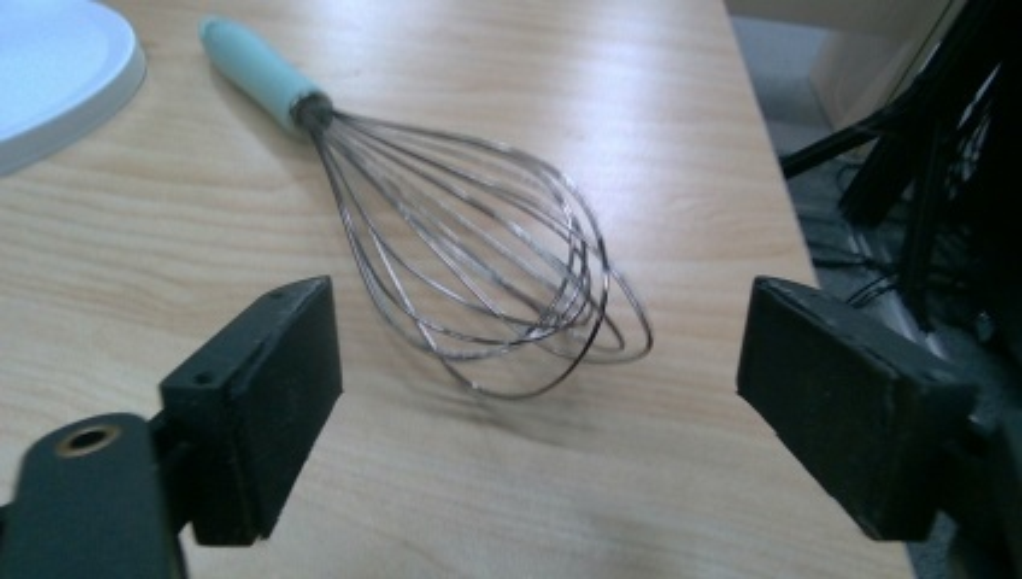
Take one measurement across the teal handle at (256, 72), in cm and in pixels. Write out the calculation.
Physical size ~ 2.2 cm
Edges: (243, 88), (275, 52)
Size in the image = sqrt((275 - 243)**2 + (88 - 52)**2) = 48 px
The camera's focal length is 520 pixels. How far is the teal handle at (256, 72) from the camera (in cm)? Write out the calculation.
Distance = focal length * physical size / size in the image = 520 * 2.2 / 48 = 23.8 cm
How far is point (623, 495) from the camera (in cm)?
13.0
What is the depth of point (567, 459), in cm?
13.5
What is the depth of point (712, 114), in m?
0.27
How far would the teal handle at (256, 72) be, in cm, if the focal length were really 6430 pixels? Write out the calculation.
Distance = focal length * physical size / size in the image = 6430 * 2.2 / 48 = 294.7 cm
